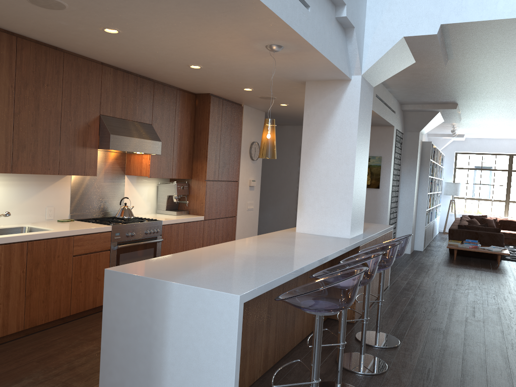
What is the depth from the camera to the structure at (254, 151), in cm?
714.1
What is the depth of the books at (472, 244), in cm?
931.7
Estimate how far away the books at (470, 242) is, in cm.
932.1
